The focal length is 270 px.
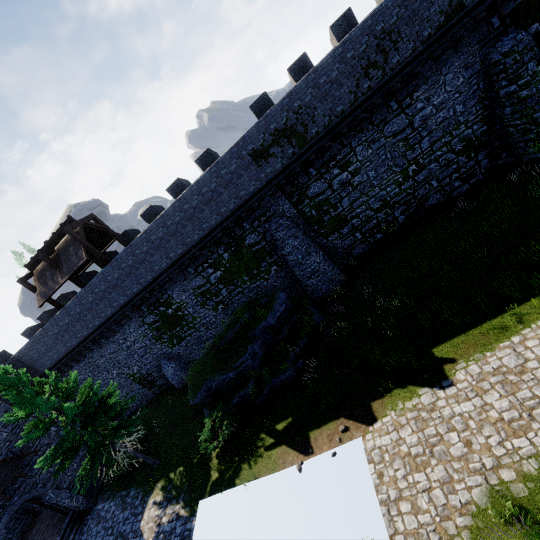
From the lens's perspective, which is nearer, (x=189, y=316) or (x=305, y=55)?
(x=305, y=55)

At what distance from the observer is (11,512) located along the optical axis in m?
15.7

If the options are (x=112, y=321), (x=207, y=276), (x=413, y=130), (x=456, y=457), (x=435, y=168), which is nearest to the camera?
(x=456, y=457)

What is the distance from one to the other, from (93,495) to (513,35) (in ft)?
117

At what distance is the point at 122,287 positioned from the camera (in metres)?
18.2

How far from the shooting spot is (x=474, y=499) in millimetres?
6832

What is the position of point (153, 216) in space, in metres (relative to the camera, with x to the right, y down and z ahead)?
(-8.76, -4.02, 20.25)

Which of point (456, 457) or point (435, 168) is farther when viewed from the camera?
point (435, 168)

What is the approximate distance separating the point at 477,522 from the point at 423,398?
10.7 ft

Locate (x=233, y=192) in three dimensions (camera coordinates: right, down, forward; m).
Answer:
(-2.07, -4.35, 15.22)

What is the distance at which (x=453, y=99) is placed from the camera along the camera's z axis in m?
13.5

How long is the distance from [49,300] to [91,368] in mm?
6789

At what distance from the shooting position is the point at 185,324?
20469 mm

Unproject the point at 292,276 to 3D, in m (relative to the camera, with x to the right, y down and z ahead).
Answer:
(1.53, 0.43, 18.45)

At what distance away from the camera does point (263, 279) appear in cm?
1858

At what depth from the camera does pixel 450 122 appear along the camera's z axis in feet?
46.0

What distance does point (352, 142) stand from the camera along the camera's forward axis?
14.4 metres

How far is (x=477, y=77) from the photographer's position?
42.9 feet

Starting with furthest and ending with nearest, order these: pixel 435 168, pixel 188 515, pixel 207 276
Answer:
pixel 207 276, pixel 435 168, pixel 188 515

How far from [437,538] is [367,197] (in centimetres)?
1437

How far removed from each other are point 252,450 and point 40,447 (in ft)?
53.4

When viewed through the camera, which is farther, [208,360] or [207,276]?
[207,276]

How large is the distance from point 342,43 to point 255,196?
311 inches
